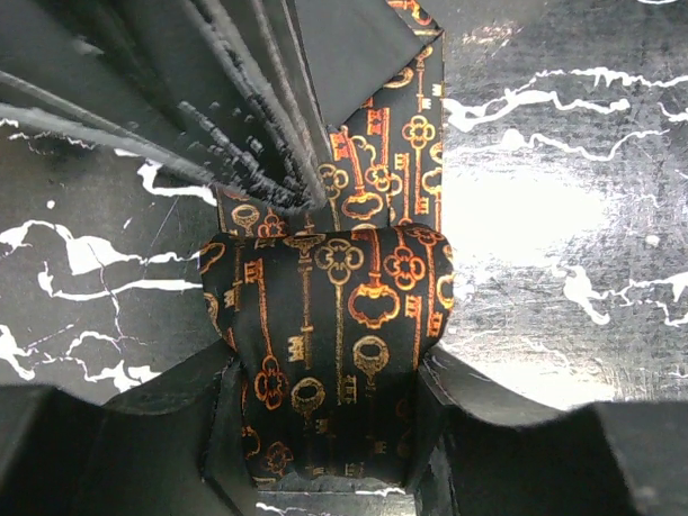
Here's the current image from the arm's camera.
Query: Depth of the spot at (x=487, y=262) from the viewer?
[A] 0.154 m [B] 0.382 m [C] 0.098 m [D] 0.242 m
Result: [A] 0.154 m
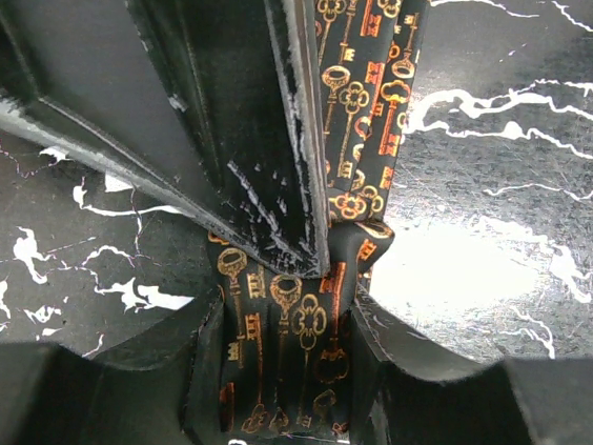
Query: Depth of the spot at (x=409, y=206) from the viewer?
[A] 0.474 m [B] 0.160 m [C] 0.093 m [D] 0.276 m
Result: [B] 0.160 m
